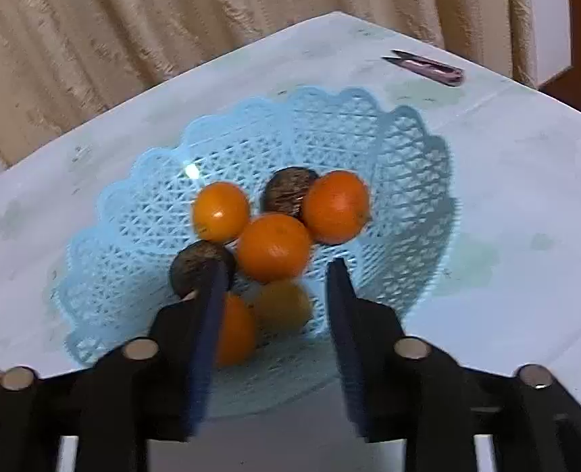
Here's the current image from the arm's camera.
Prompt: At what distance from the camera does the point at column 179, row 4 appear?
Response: 64.6 cm

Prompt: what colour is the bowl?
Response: The bowl is light blue.

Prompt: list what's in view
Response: scalloped bowl, several round fruits, table, small dark tool, patterned fabric, gripper

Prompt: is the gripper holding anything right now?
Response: No, there's nothing gripped between its dark fingers.

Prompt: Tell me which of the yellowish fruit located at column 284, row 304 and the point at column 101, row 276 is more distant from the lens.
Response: the point at column 101, row 276

